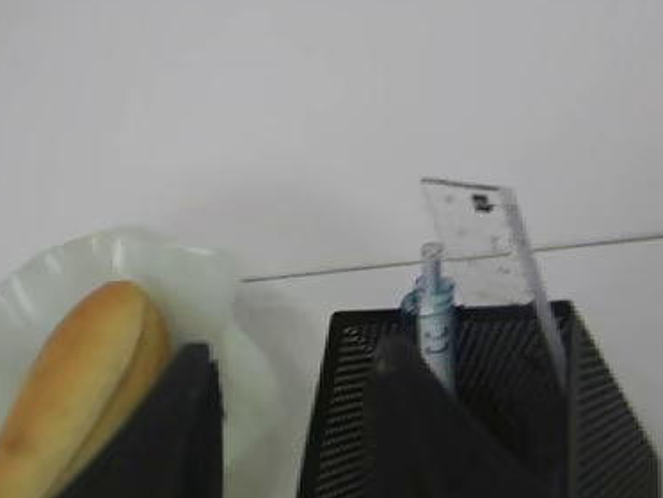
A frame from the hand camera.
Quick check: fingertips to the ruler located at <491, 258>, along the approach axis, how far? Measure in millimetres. 97
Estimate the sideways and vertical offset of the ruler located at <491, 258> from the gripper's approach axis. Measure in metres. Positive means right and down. 0.055, 0.038
